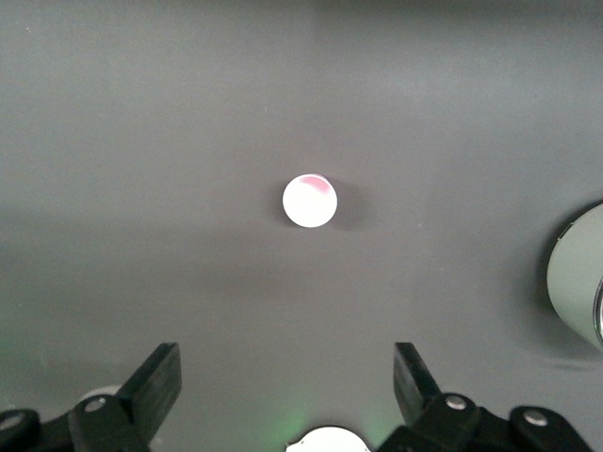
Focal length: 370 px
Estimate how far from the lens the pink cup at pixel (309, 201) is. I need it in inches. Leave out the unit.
22.1
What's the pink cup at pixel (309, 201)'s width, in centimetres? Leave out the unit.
8.4
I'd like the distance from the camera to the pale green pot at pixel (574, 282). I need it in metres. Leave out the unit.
0.511
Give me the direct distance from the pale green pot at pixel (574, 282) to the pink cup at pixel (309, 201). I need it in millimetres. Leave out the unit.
395
